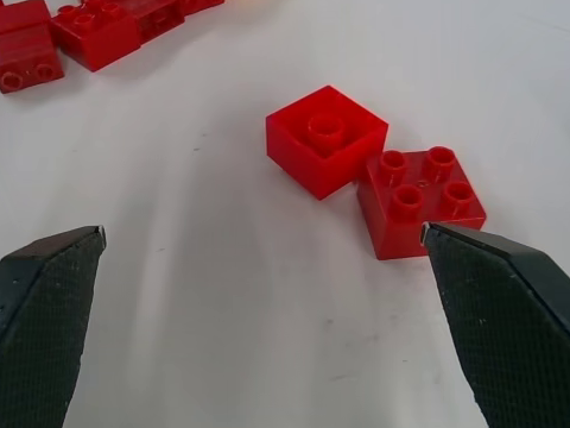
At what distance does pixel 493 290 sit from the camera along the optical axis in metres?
0.080

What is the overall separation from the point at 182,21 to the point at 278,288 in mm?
174

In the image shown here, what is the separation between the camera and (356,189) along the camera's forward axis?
173mm

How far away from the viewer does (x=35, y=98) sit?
0.211m

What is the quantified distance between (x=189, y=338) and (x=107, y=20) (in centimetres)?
16.6

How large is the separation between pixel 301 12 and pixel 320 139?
0.129m

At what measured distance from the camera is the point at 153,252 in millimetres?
156

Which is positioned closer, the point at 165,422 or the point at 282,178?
the point at 165,422

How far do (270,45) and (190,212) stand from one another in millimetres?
114

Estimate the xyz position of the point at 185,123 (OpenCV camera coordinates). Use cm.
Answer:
(-4.3, -3.9, 20.0)

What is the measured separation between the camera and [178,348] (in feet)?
0.440

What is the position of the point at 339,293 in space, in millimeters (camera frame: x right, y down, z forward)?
(16, 24, 148)

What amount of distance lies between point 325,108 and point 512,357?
119 millimetres

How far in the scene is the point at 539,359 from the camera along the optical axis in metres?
0.069

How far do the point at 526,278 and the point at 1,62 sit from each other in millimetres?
224

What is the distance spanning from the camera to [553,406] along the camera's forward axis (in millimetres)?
67

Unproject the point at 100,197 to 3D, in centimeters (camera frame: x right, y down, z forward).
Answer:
(-6.9, -0.6, 17.1)

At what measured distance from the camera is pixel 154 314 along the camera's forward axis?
0.463 ft

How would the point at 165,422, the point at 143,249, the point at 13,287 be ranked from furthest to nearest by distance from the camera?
the point at 143,249, the point at 165,422, the point at 13,287

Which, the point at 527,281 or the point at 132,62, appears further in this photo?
the point at 132,62

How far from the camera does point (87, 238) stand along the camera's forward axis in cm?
8.9

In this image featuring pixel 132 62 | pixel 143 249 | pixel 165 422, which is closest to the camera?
pixel 165 422

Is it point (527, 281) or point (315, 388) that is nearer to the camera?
point (527, 281)
